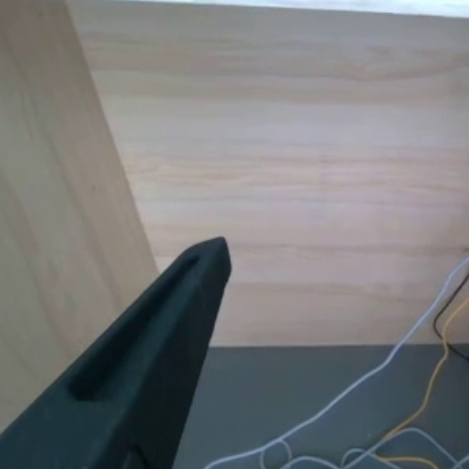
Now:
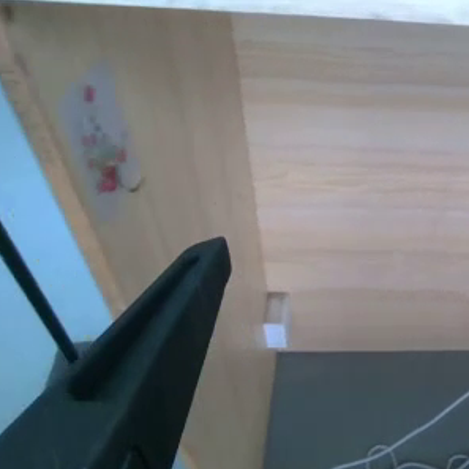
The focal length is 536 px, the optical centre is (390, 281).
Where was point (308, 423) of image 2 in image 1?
[207, 415]
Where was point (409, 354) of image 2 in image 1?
[319, 348]
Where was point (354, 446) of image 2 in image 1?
[250, 437]
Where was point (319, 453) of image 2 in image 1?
[214, 445]
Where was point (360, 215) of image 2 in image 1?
[241, 207]
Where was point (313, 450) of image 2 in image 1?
[208, 442]
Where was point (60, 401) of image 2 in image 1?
on the gripper
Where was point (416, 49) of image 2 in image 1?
[260, 40]
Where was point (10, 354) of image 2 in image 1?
out of view
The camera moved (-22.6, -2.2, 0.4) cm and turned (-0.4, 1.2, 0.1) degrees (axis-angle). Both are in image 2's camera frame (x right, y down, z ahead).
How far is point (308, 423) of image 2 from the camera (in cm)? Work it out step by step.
Match in image 1: (207, 415)
Lens distortion: small
Corrected for the turn = (207, 415) rotated by (0.4, -1.2, -0.1) degrees = (195, 412)
Parallax in x = 195 - 308 = -113 px
Pixels from centre = 195 - 390 = -195 px
Depth = (focal length * move right - pixels from centre * move ahead) / parallax = (536 * (-22.6) - (-195) * 0.4) / (-113) = (-12113.6 - (-78)) / (-113) = -12035.6 / (-113) = 106.5 cm
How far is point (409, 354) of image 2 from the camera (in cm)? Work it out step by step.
Match in image 1: (319, 348)
Lens distortion: small
Corrected for the turn = (319, 348) rotated by (0.4, -1.2, -0.1) degrees = (308, 345)
Parallax in x = 308 - 409 = -101 px
Pixels from centre = 308 - 390 = -82 px
Depth = (focal length * move right - pixels from centre * move ahead) / parallax = (536 * (-22.6) - (-82) * 0.4) / (-101) = (-12113.6 - (-32.8)) / (-101) = -12080.8 / (-101) = 119.6 cm
